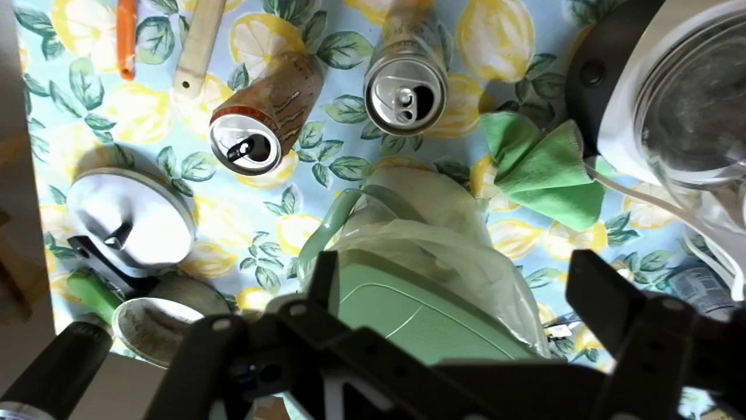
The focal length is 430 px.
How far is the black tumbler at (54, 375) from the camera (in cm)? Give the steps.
Real size ≈ 8.7 cm
Endpoints: (35, 358), (80, 400)
Size in pixels = √((80 − 35)² + (400 − 358)²) = 62 px
Distance = focal length × real size / size in pixels = 430 × 8.7 / 62 = 60.3 cm
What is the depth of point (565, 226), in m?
0.514
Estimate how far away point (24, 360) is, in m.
1.359
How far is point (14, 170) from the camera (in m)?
1.406
